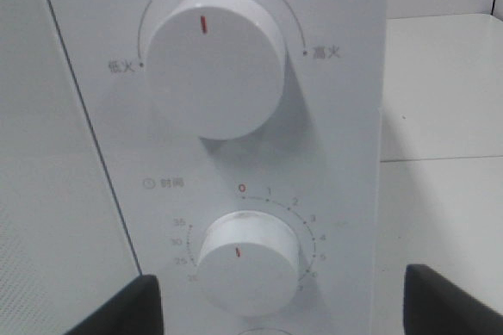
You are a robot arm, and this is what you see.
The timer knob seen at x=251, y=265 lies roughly 0.025 metres from the fingertips.
